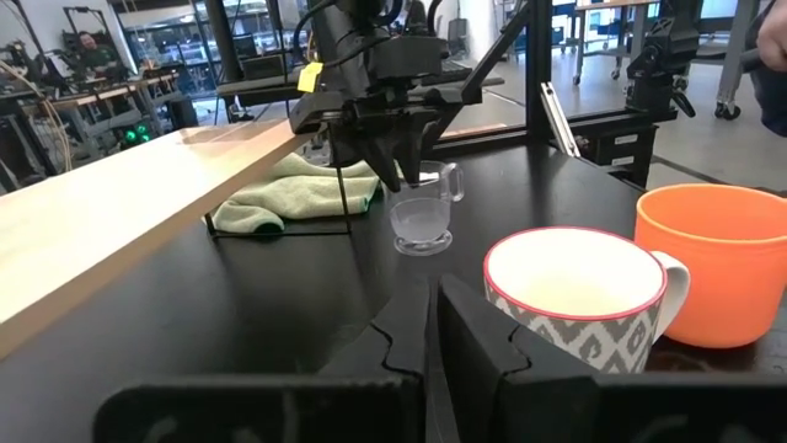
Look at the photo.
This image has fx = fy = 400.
**If a pointer landed on the orange mug when it was meant for the cup, which direction would correct it, right or left?**
left

**After rotating the image 180 degrees, would the cup be shown lower than the orange mug?**
no

**Reading this photo left to right like a line of text, which comes first, the orange mug or the cup?**
the cup

**Nudging the handle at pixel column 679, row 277 sideways with fingers on its right side in the camera's view: away from the gripper or toward the gripper?**
toward the gripper

**If you had to nudge the handle out of the gripper's reach, which direction, right or left, in the camera frame would you nudge it?**
right

